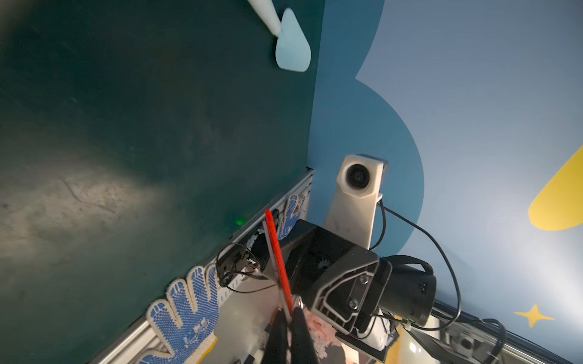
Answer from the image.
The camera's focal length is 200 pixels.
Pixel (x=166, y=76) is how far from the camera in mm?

198

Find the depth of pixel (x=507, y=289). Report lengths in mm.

534

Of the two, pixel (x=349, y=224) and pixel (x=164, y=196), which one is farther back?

pixel (x=164, y=196)

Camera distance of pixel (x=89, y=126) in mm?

162

